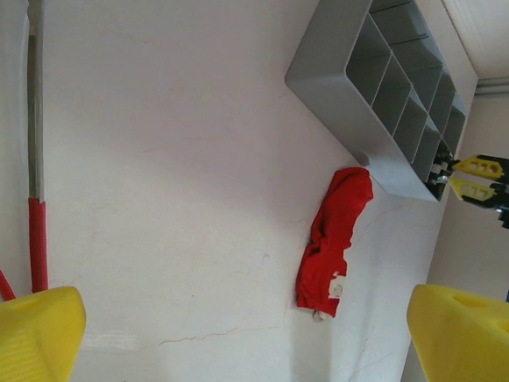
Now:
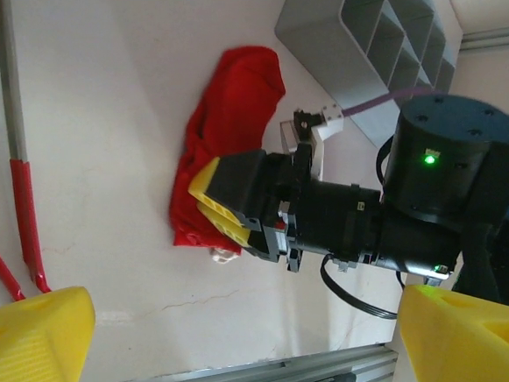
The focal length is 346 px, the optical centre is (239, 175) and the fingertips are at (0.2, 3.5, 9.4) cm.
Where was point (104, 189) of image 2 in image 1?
[113, 226]
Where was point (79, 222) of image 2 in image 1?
[86, 256]
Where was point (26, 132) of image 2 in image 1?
[45, 174]
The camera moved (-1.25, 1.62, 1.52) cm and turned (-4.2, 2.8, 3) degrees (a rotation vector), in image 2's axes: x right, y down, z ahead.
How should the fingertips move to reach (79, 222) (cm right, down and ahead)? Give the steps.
In image 1: (86, 256)
Lens distortion: small
With the camera's turn undone = (86, 256) rotated by (4.2, -2.8, -3) degrees = (72, 240)
Disparity in y = 240 - 222 = 18 px
Pixels from centre = 240 - 175 = 65 px
Depth = (focal length × move down - pixels from centre × move ahead) / disparity = (346 × 1.62 - 65 × 1.52) / 18 = (560.52 - 98.8) / 18 = 461.72 / 18 = 25.7 cm
Right of the camera = (x - centre x) × depth / focal length = (79 - 239) × 25.7 / 346 = -11.9 cm
Down from the camera = (y - centre y) × depth / focal length = (222 - 175) × 25.7 / 346 = 3.5 cm
Offset = (right, down, depth) - fingertips = (-11.9, 3.5, 25.7) - (0.2, 3.5, 9.4) = (-12.1, 0.0, 16.3) cm
Would the fingertips close on that exact spot? no
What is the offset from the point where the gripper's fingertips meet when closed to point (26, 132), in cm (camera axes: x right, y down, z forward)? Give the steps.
In image 1: (45, 174)
Lens distortion: small
With the camera's turn undone = (45, 174) rotated by (4.2, -2.8, -3) degrees = (21, 159)
Disparity in y = 159 - 132 = 27 px
Pixels from centre = 159 - 175 = -16 px
Depth = (focal length × move down - pixels from centre × move ahead) / disparity = (346 × 1.62 - (-16) × 1.52) / 27 = (560.52 - (-24.32)) / 27 = 584.84 / 27 = 21.7 cm
Right of the camera = (x - centre x) × depth / focal length = (26 - 239) × 21.7 / 346 = -13.4 cm
Down from the camera = (y - centre y) × depth / focal length = (132 - 175) × 21.7 / 346 = -2.7 cm
Offset = (right, down, depth) - fingertips = (-13.4, -2.7, 21.7) - (0.2, 3.5, 9.4) = (-13.6, -6.2, 12.3) cm
Would the fingertips close on that exact spot? no
